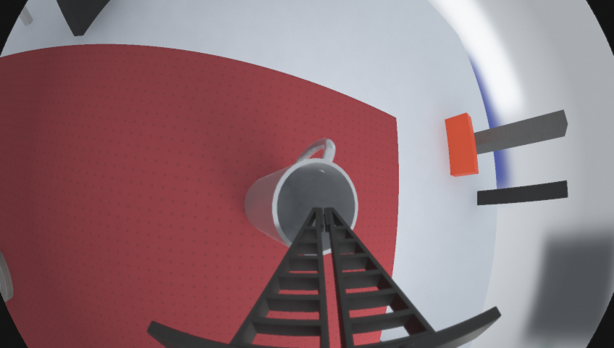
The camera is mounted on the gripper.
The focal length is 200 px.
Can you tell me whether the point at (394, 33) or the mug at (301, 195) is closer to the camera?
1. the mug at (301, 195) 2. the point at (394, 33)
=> 1
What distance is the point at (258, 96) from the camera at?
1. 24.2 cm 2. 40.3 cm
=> 1
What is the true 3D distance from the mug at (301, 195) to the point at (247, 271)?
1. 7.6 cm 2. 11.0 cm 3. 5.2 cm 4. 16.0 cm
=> 2
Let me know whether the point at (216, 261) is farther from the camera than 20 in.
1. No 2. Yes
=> 1
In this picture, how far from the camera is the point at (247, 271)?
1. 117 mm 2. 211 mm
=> 2
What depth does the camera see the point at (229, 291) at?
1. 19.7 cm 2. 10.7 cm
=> 1
